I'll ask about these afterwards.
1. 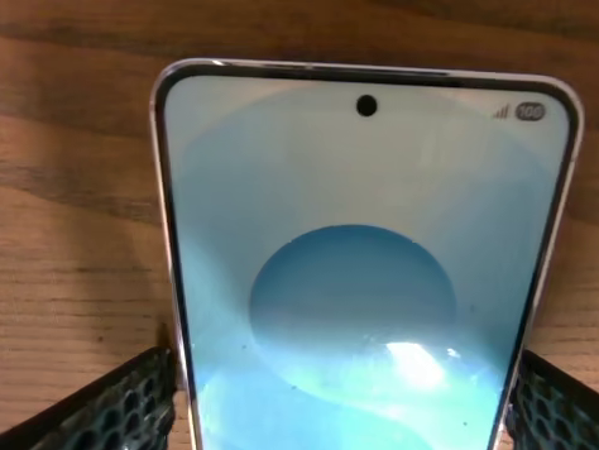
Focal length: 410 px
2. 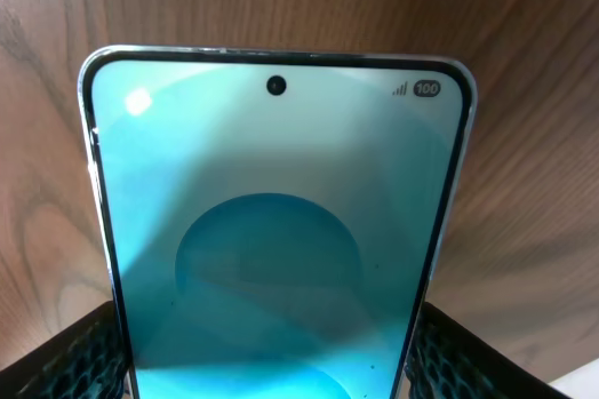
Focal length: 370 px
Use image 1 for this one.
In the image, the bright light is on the right.
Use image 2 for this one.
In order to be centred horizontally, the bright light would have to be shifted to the right.
